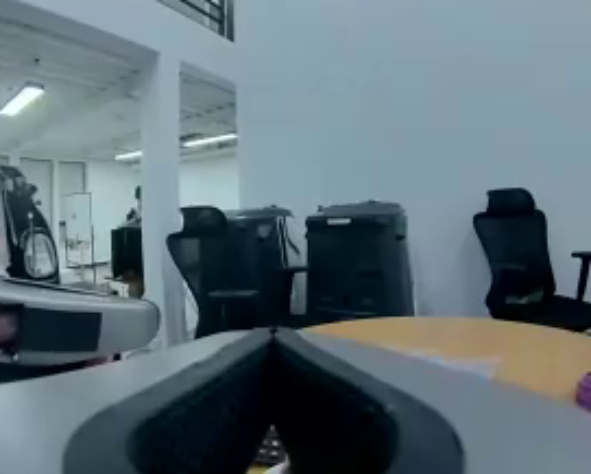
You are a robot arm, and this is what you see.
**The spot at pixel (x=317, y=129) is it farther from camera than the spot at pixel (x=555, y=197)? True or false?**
True

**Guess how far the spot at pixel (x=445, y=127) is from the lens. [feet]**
6.8ft

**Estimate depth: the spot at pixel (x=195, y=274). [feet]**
5.6ft

